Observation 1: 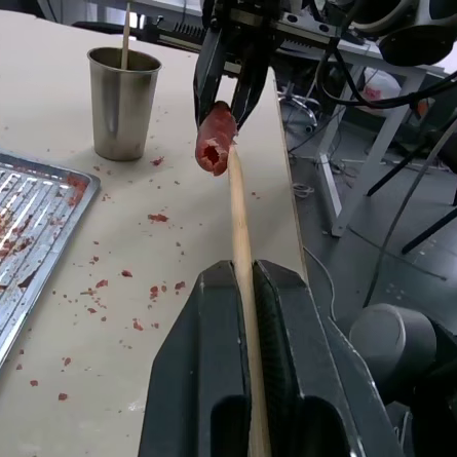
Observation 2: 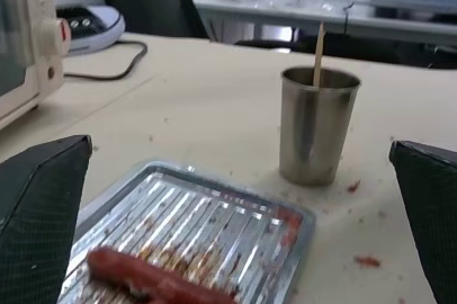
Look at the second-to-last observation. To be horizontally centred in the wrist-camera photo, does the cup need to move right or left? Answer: right
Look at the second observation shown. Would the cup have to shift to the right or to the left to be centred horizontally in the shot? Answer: left
